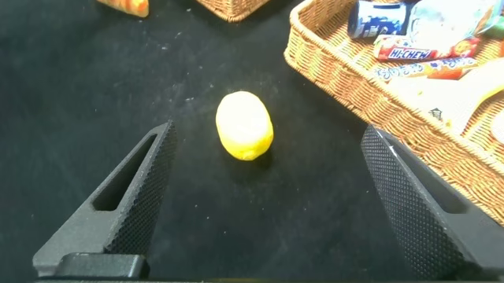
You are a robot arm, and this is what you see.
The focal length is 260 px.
A gripper closing on the lemon needs an opening of about 59 millimetres.
